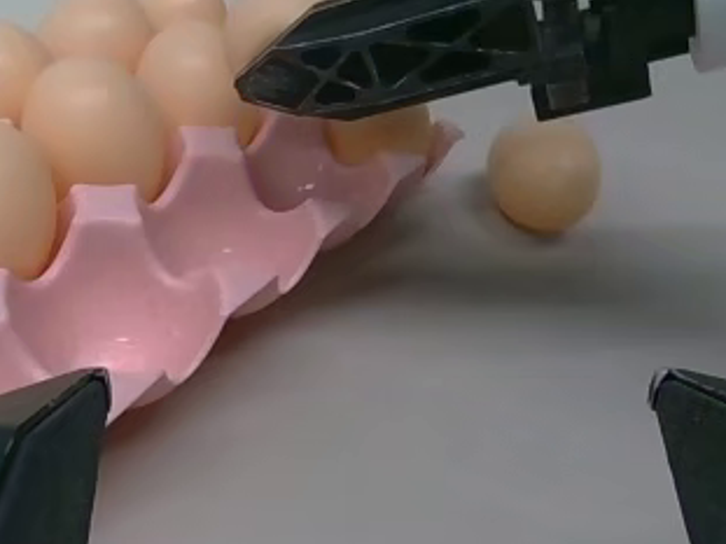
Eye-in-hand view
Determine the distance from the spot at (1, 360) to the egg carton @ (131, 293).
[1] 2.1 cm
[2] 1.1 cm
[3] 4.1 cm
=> [3] 4.1 cm
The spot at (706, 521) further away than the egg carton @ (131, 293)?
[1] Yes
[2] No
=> [2] No
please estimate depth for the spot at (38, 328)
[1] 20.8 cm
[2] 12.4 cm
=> [1] 20.8 cm
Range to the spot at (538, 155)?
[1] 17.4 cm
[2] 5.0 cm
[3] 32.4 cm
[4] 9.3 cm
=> [3] 32.4 cm
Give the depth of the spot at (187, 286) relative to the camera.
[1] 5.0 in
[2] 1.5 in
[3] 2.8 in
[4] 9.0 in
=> [4] 9.0 in
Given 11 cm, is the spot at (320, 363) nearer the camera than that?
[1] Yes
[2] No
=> [2] No
